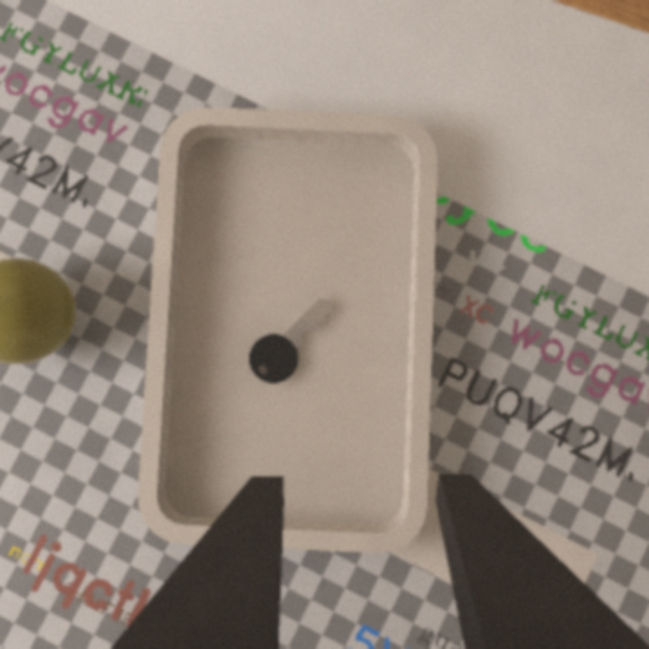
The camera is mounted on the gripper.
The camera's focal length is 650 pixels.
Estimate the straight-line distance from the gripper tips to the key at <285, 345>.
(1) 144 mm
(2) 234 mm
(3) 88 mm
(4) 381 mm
(1) 144 mm
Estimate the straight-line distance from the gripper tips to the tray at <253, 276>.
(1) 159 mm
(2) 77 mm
(1) 159 mm
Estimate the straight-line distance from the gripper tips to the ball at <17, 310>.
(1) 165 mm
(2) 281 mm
(1) 165 mm
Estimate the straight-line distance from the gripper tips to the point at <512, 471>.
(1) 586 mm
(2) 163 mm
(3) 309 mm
(2) 163 mm
